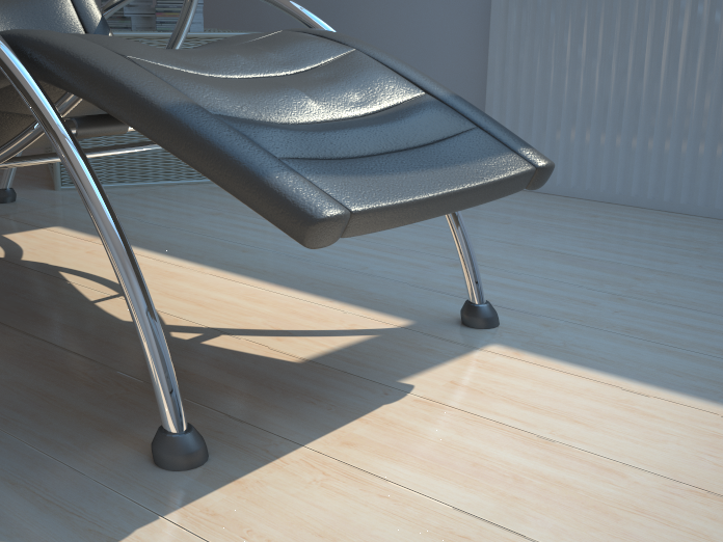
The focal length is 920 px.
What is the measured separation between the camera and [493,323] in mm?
1783

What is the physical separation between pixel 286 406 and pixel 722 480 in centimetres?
62

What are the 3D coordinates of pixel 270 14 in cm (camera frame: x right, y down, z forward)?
(-39, -110, 392)

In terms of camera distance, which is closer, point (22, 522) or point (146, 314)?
point (22, 522)

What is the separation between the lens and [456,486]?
46.5 inches

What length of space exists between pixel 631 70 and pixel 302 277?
1399 mm

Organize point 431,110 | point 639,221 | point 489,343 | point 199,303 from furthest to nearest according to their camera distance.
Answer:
point 639,221, point 199,303, point 489,343, point 431,110

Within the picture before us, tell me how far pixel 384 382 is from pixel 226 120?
52 cm

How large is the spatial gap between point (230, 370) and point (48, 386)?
29 cm

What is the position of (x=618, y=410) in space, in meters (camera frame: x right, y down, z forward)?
(0.39, 0.21, 1.42)

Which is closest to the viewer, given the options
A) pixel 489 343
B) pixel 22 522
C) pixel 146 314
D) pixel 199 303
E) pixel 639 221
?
pixel 22 522

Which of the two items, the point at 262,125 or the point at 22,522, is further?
the point at 262,125

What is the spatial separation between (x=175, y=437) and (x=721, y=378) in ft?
3.02

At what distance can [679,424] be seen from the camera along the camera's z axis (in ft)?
4.54

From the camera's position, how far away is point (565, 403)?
4.74ft

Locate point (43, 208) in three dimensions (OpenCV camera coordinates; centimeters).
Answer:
(-96, -19, 275)

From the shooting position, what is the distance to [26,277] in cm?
204

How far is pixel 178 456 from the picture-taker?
47.2 inches

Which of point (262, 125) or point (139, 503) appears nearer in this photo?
point (139, 503)

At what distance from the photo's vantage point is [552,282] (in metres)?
2.10

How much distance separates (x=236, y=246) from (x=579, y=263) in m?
0.86

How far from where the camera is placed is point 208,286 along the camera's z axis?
201 cm

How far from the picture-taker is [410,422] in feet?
4.47
